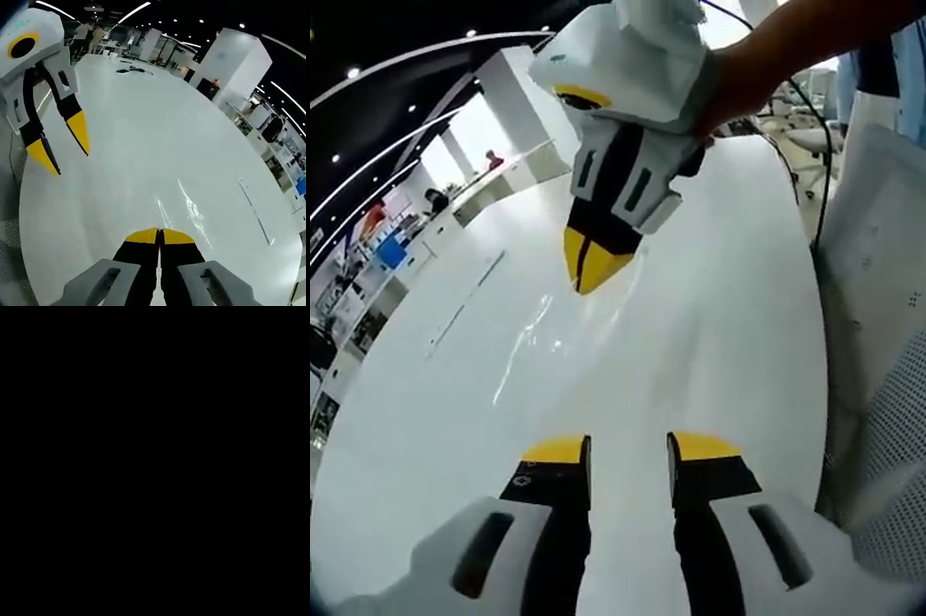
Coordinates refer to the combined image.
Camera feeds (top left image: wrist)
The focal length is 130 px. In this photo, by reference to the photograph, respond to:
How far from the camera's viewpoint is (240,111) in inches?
79.90

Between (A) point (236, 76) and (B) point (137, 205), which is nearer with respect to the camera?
(B) point (137, 205)

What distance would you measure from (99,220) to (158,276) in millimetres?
121

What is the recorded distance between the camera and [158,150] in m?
0.331

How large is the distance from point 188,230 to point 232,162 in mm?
380

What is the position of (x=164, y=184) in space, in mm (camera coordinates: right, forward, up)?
(24, 267, -64)

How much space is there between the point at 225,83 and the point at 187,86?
1481 millimetres

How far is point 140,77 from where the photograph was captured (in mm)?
788

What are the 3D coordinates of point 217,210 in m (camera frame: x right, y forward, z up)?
(0.153, 0.269, -0.135)

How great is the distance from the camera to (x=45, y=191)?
15.8 centimetres

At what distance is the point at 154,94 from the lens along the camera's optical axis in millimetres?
615

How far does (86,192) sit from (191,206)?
0.202m

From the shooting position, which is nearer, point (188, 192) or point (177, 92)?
point (188, 192)

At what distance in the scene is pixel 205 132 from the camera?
0.540 meters

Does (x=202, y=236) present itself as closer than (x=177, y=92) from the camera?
Yes

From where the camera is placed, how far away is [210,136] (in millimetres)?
532

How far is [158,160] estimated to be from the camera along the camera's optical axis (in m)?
0.306
